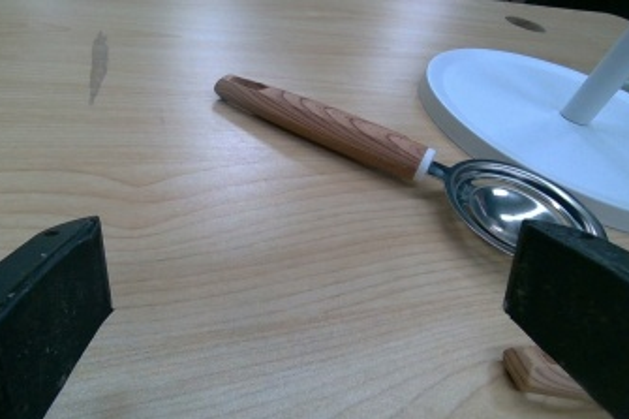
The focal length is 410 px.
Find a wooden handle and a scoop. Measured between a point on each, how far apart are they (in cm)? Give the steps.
Wooden handle: pixel (368, 143), depth ≈ 19.9 cm
Scoop: pixel (500, 194), depth ≈ 19.3 cm
Difference in the image plane ≈ 6.6 cm
Depth difference = 19.9 - 19.3 = 0.6 cm
Distance = √(difference in the image plane² + depth difference²) = √(6.6² + 0.6²) = 6.6 cm
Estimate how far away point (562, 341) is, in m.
0.080
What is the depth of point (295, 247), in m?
0.163
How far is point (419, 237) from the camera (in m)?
0.180
